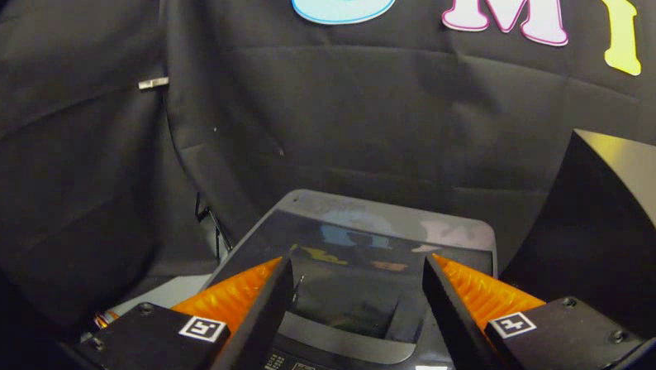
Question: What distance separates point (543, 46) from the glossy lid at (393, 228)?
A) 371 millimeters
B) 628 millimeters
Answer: B

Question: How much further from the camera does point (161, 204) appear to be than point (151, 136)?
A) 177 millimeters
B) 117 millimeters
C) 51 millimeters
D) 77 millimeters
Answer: A

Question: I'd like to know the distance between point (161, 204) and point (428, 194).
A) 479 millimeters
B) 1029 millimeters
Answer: B

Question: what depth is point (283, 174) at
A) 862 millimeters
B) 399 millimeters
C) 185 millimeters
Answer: A

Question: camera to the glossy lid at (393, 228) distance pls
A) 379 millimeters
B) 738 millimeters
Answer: A

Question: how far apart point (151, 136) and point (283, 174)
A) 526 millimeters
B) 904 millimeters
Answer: A

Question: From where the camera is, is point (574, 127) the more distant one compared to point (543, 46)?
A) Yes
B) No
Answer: A

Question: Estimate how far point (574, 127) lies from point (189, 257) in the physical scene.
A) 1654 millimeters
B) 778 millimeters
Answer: A

